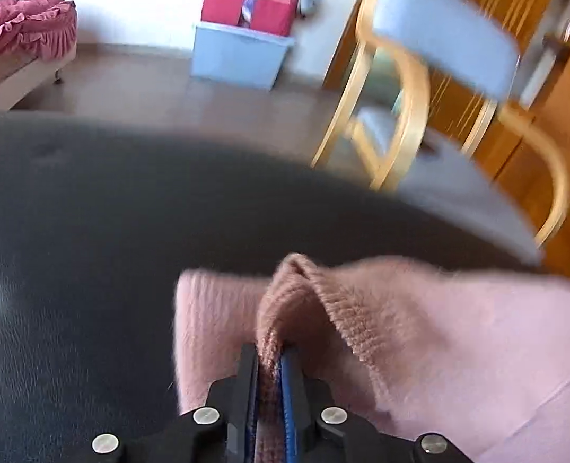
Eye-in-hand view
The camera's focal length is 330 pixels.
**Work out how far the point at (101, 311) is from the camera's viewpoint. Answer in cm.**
About 15.2 cm.

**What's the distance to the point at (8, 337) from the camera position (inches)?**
4.8 in, roughly.

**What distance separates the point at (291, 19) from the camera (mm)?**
1630 mm or so.

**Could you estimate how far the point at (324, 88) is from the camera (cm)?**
That's 242.8 cm.

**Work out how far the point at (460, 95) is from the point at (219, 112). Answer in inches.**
Looks like 66.5 in.

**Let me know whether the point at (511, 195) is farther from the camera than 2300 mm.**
no

